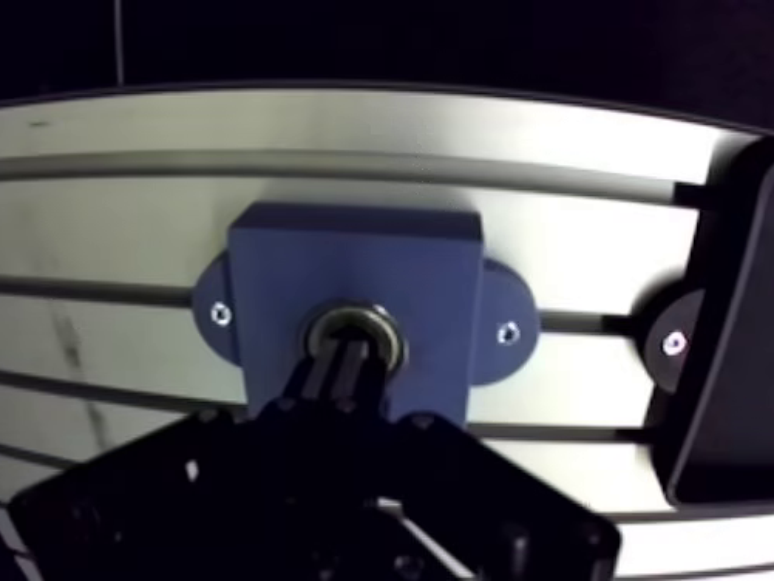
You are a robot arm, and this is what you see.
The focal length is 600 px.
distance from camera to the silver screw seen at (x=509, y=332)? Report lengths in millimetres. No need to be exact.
Maybe 198 millimetres.
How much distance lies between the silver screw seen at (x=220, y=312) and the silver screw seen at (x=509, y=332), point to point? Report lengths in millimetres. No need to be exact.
Around 99 millimetres.
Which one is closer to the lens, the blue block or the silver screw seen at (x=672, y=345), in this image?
Going with the blue block.
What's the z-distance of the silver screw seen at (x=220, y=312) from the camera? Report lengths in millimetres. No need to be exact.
Around 193 millimetres.
